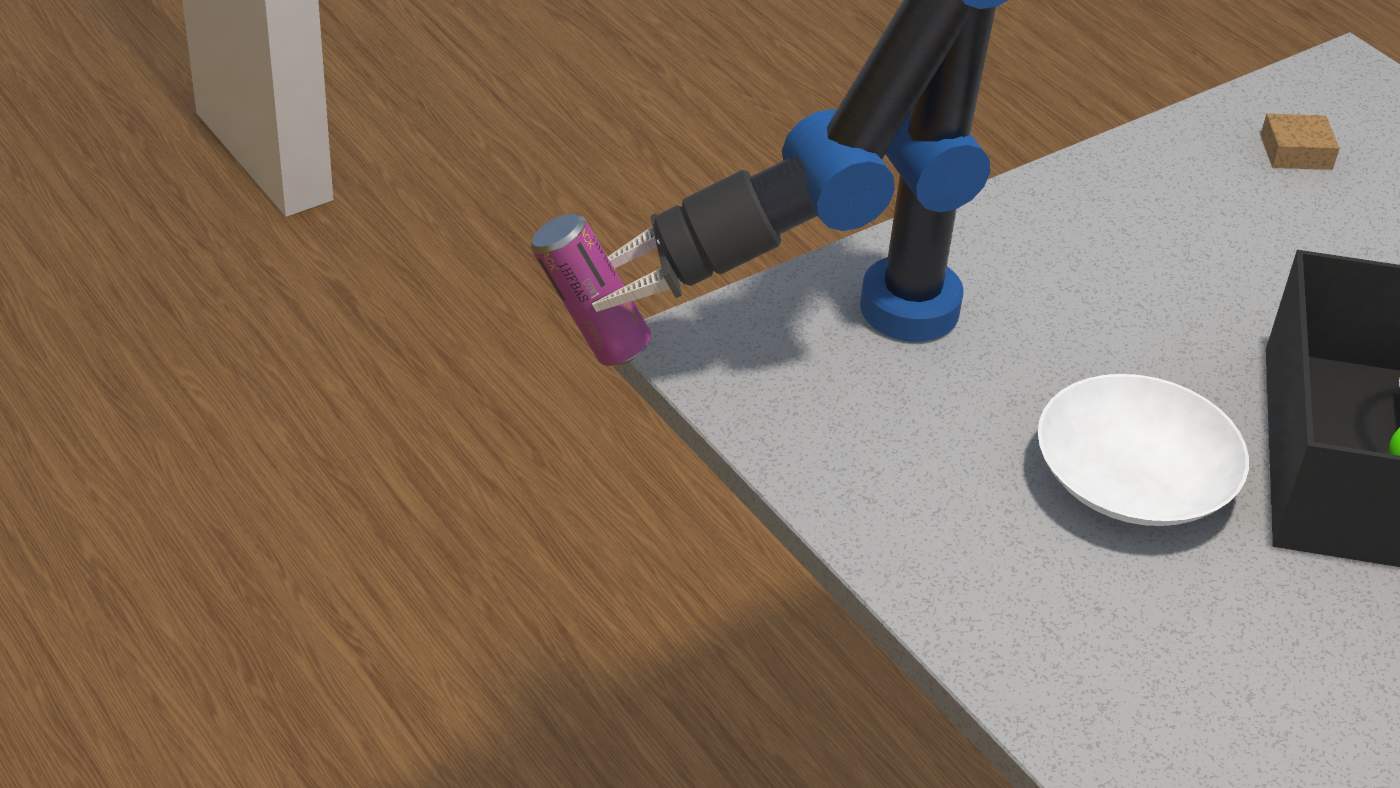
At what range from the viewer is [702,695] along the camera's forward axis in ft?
9.418

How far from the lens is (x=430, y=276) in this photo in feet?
11.416

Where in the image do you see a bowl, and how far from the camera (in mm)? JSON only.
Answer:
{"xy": [1142, 449], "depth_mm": 1892}

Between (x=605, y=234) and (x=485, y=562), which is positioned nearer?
(x=485, y=562)

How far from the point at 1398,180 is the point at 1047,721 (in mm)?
860

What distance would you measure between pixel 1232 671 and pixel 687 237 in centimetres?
57.1

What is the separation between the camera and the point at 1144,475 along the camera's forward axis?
186.8cm

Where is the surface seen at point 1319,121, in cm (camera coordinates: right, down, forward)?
(64.8, -28.5, 223.9)

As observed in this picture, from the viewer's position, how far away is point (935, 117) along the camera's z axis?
1839 mm

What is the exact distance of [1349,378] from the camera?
1980 millimetres

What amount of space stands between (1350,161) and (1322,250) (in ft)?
0.541

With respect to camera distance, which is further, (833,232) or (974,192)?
(833,232)

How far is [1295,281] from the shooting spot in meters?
1.909

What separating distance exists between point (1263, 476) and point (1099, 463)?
5.74 inches

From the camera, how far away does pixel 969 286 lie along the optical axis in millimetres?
2052

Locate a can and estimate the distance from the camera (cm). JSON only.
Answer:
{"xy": [587, 284], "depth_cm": 182.3}

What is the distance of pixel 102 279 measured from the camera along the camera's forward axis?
342.8cm

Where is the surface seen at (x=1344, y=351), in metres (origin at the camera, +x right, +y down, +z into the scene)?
(0.599, -0.039, 1.988)
